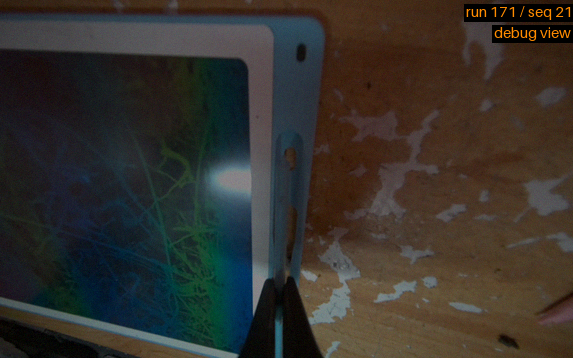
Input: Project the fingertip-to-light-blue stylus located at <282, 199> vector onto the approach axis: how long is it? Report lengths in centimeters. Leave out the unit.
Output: 1.2
